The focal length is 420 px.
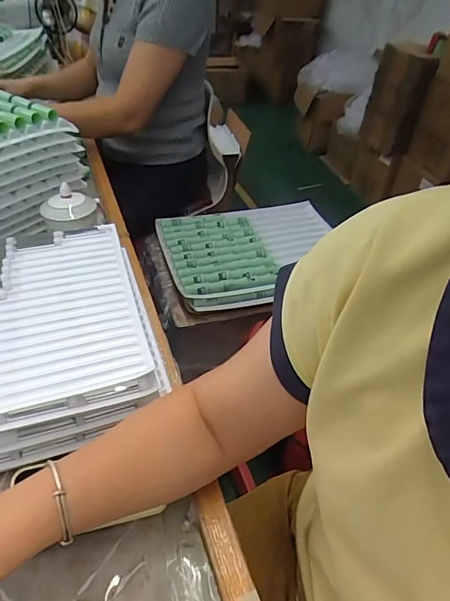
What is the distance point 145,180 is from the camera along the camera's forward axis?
1.195 meters

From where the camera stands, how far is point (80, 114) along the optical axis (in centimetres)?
101.8

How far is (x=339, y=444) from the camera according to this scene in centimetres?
25.9

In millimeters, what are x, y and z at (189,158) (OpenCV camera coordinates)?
(-101, -409, 1223)

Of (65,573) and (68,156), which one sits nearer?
(65,573)

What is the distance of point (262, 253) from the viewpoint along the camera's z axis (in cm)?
102.8

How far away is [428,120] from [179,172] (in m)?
1.232

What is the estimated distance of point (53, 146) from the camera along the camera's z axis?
69.2cm

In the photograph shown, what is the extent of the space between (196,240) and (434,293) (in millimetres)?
867

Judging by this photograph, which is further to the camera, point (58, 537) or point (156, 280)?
point (156, 280)

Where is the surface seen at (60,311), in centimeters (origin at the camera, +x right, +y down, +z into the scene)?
(-20.1, 1.3, 51.9)

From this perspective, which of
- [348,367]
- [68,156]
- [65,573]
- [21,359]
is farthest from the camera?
[68,156]

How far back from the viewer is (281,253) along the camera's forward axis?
1043 mm

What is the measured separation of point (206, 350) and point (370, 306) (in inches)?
32.66

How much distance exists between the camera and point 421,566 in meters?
0.222

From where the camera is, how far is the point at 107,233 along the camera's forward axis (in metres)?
0.650

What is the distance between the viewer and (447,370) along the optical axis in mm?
199

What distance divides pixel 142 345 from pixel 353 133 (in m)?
2.365

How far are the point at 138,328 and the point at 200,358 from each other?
570 millimetres

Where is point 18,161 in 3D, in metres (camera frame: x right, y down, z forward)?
(-0.319, -0.215, 0.656)

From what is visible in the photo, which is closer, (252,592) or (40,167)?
(252,592)

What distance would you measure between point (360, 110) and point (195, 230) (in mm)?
1779

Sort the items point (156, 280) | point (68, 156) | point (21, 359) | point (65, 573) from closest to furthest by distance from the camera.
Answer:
point (65, 573) < point (21, 359) < point (68, 156) < point (156, 280)
